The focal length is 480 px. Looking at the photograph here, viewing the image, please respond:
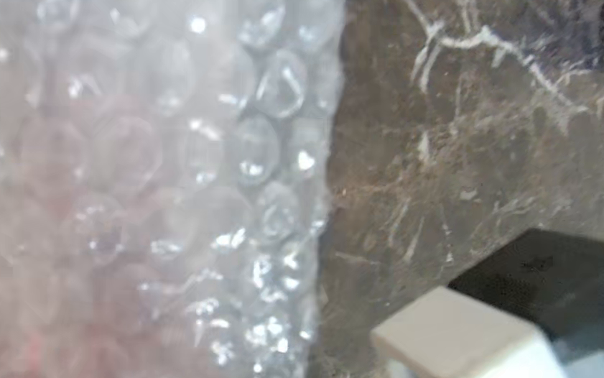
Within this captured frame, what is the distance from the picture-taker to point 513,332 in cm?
9.8

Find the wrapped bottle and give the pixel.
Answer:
(92, 192)

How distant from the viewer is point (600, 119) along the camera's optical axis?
1.331 ft

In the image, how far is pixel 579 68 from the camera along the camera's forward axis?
1.224ft

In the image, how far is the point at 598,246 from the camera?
4.31 inches

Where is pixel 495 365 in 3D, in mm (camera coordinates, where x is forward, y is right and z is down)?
(95, 32, 29)

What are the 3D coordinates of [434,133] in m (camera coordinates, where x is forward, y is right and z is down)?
(0.263, 0.057, -0.023)

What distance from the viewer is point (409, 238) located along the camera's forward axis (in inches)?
9.99

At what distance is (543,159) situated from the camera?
1.146 ft

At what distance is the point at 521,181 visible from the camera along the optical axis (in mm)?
331

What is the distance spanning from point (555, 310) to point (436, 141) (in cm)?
17.0

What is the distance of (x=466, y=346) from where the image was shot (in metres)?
0.10
